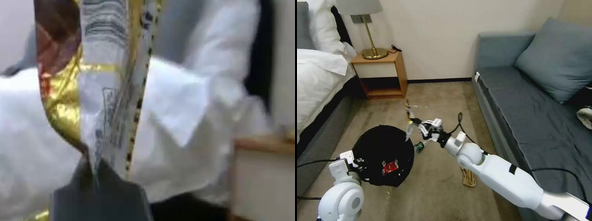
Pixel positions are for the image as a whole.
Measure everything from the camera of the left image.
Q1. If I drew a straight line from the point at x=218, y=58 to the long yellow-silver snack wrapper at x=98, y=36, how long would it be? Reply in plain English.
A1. The vector from the point at x=218, y=58 to the long yellow-silver snack wrapper at x=98, y=36 has a length of 1.189 m.

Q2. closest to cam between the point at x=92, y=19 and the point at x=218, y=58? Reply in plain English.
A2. Out of the point at x=92, y=19 and the point at x=218, y=58, closest to the camera is the point at x=92, y=19.

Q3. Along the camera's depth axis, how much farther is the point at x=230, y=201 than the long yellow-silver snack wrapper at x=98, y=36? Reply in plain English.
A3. Depth-wise, the point at x=230, y=201 exceeds the long yellow-silver snack wrapper at x=98, y=36 by 0.978 m.

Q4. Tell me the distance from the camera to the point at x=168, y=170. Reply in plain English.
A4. The point at x=168, y=170 appears at a camera distance of 0.963 m.

